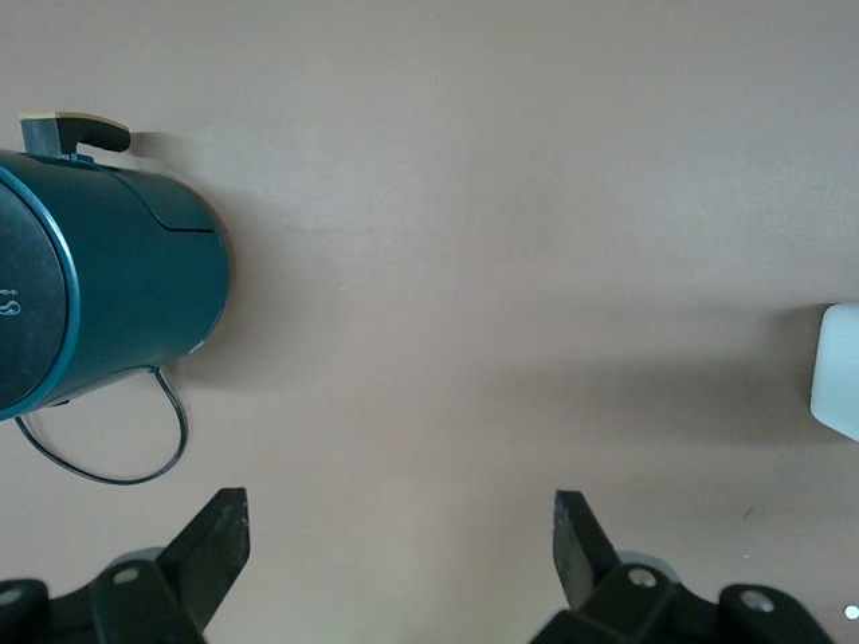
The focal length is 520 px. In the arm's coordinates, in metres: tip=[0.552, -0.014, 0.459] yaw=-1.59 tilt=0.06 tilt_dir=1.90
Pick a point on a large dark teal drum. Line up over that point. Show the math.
Large dark teal drum: at (114, 281)
Where the gripper would land: (446, 337)
Error right in the picture ≈ -0.262 m
Error up in the picture ≈ 0.077 m
Picture right, in the arm's axes = (cos(yaw), sin(yaw)) = (cos(-1.59), sin(-1.59)) = (-0.019, -1.000)
Picture up, in the arm's axes = (-sin(yaw), cos(yaw)) = (1.000, -0.019)
Move = error right × picture right + error up × picture up = -0.262 × (-0.019, -1.000) + 0.077 × (1.000, -0.019) = (0.082, 0.261) m
Goal = tip + move = (0.552, -0.014) + (0.082, 0.261) = (0.634, 0.247) m
Distance to move = √(0.082² + 0.261²) = 0.274 m
Lined up before moving (within 0.02 m)? 0.274 ≥ 0.02, so no
